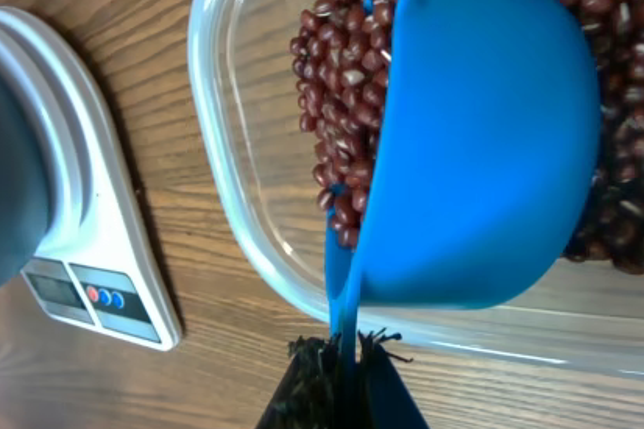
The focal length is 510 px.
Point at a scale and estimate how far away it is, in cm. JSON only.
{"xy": [91, 270], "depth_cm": 32.3}
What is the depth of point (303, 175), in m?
0.235
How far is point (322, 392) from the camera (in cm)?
7.1
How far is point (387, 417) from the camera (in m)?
0.064
